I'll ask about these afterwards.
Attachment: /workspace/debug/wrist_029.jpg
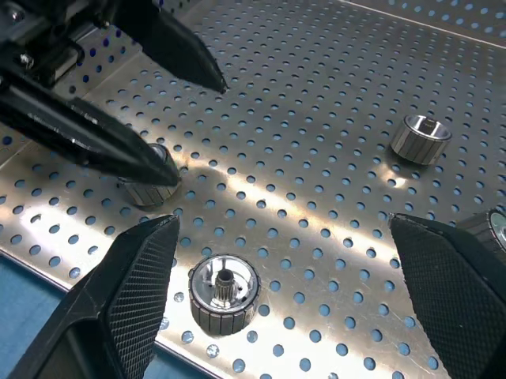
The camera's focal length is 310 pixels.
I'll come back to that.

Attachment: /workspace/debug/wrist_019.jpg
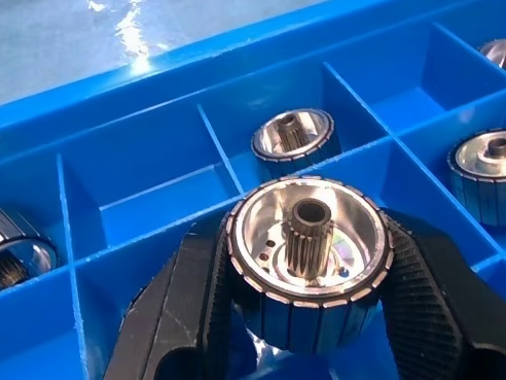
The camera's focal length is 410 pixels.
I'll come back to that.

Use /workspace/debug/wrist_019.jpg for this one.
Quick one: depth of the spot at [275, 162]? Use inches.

6.0

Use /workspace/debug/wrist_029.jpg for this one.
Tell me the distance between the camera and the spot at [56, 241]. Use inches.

7.5

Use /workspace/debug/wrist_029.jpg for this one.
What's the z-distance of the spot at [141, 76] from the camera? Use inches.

11.1

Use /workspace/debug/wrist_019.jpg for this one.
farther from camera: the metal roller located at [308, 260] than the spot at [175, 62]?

no

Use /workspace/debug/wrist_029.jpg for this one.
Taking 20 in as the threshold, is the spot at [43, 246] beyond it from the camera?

no

